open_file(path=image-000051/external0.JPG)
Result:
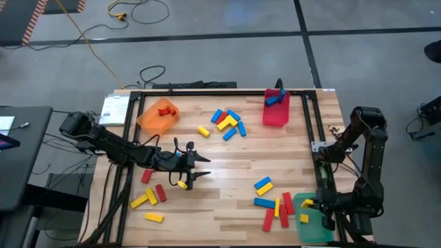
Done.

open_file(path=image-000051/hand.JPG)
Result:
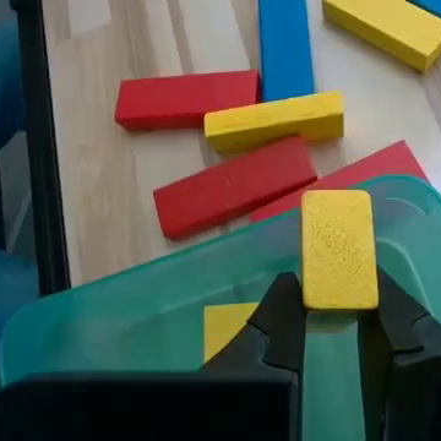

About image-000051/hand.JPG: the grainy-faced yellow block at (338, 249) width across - 16 mm
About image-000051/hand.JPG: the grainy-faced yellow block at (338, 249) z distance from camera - 86 mm
